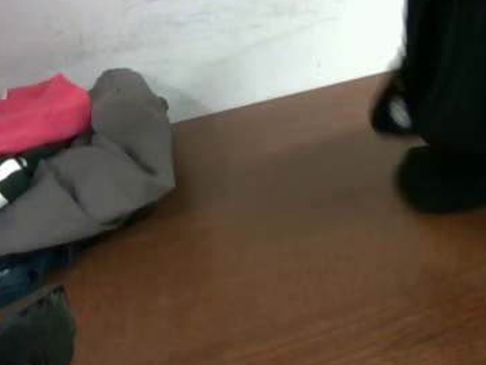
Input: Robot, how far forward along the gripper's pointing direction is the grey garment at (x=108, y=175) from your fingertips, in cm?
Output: 26.3
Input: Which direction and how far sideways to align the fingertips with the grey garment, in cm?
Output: left 15.8
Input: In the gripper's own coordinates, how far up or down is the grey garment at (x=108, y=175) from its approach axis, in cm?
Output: down 11.6
